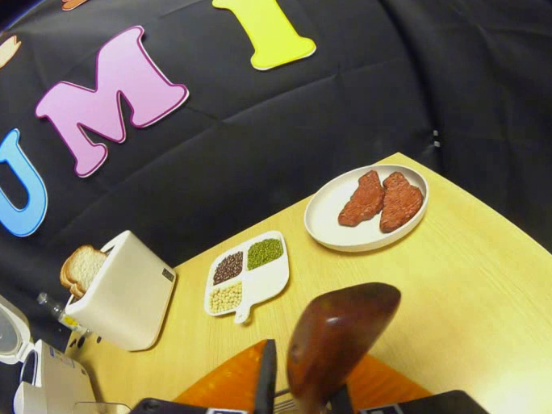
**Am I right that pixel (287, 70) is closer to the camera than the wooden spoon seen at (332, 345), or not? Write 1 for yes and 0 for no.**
0

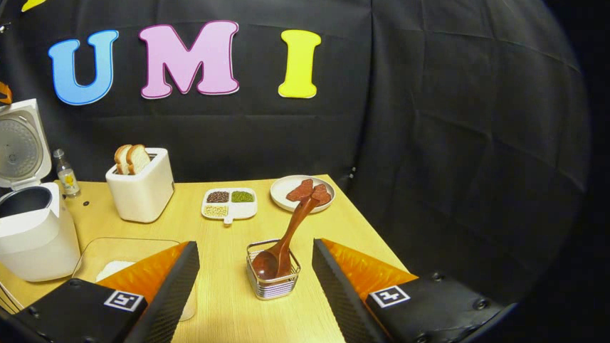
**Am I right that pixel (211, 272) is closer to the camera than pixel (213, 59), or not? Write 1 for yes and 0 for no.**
1

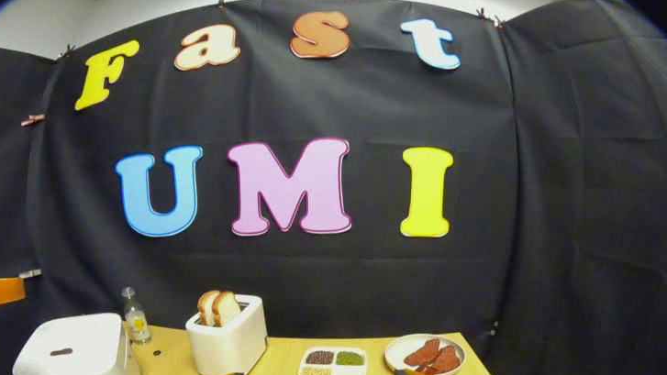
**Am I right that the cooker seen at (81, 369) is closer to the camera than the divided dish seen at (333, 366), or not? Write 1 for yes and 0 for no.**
1

